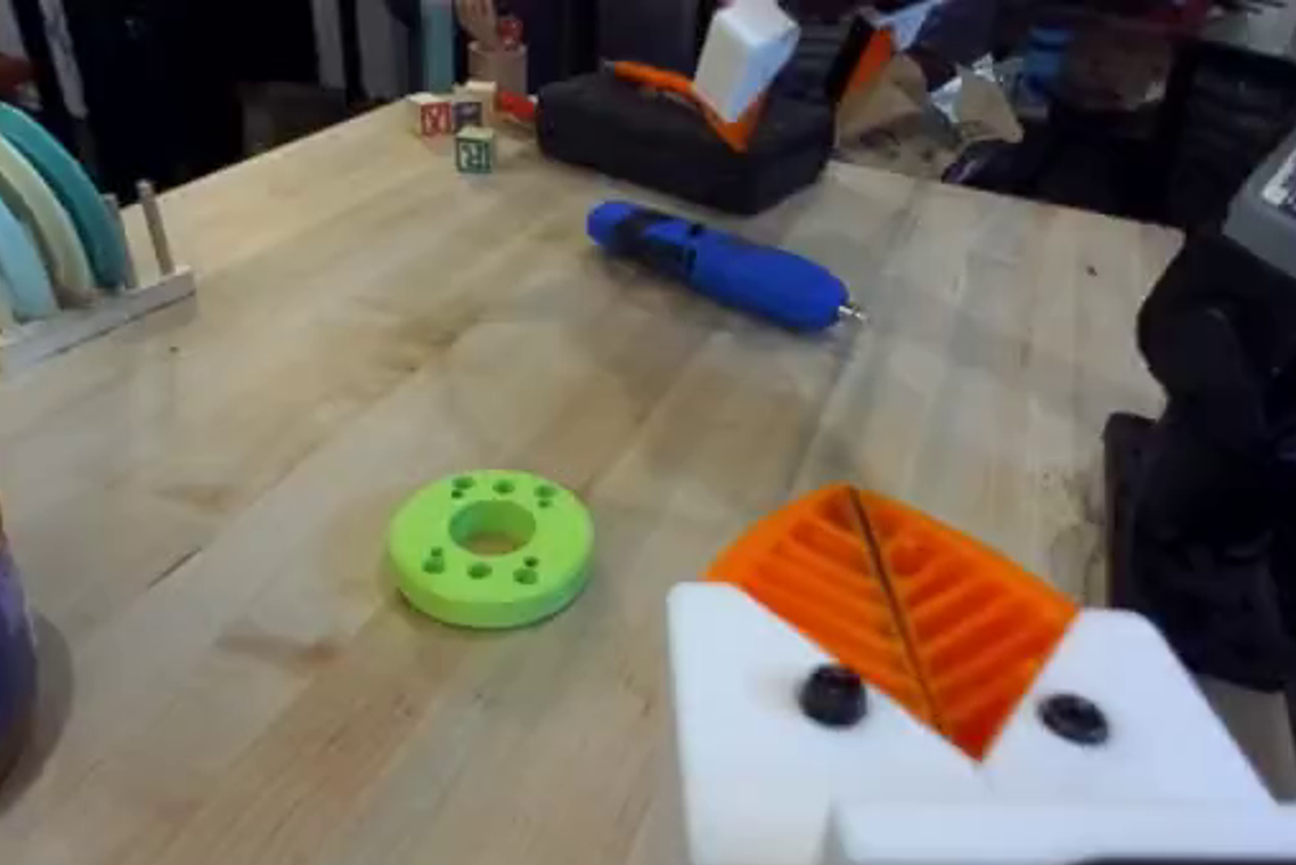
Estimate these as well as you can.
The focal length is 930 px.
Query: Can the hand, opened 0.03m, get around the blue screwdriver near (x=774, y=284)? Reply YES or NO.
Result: NO
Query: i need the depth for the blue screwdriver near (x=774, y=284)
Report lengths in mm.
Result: 602mm
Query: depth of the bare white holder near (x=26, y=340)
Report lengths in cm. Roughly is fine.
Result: 51cm
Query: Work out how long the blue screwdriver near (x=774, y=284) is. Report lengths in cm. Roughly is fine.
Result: 21cm
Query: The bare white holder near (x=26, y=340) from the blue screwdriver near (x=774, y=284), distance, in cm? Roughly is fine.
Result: 44cm
